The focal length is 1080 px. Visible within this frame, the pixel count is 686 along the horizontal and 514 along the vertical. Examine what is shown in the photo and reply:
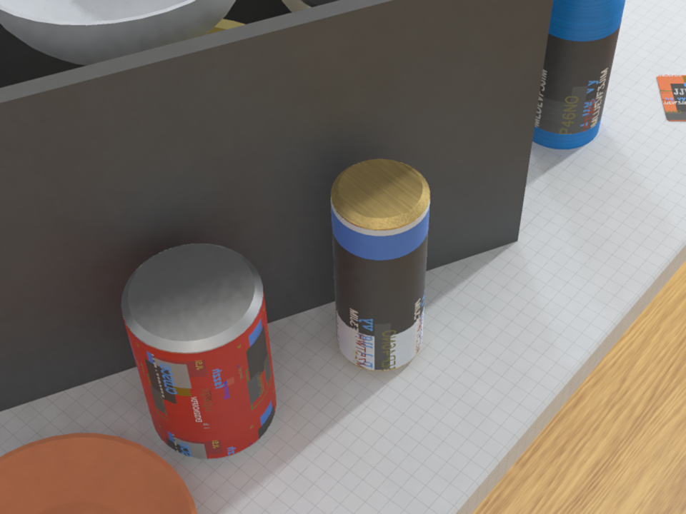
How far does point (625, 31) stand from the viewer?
0.88 meters

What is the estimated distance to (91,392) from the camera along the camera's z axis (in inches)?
25.65

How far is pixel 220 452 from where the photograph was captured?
60.9cm

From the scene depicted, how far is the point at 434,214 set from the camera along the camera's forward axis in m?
0.67

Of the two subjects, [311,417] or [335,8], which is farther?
[311,417]

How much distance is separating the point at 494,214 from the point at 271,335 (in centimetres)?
16.3

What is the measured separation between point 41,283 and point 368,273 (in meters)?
0.18

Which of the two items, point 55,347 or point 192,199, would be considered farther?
point 55,347

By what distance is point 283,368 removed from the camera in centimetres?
66.1

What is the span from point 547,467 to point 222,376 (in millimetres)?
1058

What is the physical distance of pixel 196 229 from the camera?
1.968 feet

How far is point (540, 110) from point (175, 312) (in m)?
0.34

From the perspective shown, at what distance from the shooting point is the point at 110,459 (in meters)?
0.60

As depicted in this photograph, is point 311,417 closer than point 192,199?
No

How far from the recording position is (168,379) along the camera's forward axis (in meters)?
0.56

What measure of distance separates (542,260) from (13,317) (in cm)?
33.7

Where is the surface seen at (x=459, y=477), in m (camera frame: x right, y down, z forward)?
(0.065, 0.124, 0.608)

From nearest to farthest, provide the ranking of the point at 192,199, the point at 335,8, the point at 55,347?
the point at 335,8 < the point at 192,199 < the point at 55,347

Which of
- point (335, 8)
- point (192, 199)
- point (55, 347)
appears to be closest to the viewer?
point (335, 8)

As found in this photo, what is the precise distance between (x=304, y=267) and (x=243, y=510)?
15.1cm

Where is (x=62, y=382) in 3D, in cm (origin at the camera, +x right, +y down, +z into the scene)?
(-16.8, 7.5, 64.7)

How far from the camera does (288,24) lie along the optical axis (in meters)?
0.53

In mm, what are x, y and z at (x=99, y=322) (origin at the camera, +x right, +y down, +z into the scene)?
(-141, 38, 622)
